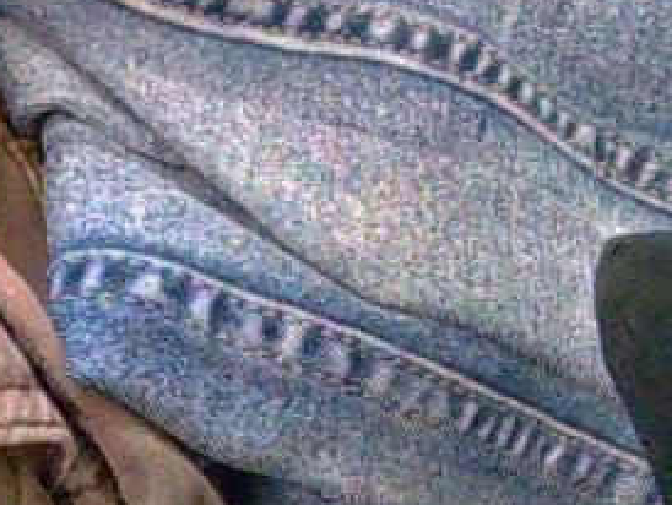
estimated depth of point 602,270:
110 mm
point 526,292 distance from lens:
166 mm
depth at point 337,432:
153 mm
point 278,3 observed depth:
175 mm
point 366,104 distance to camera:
168 mm
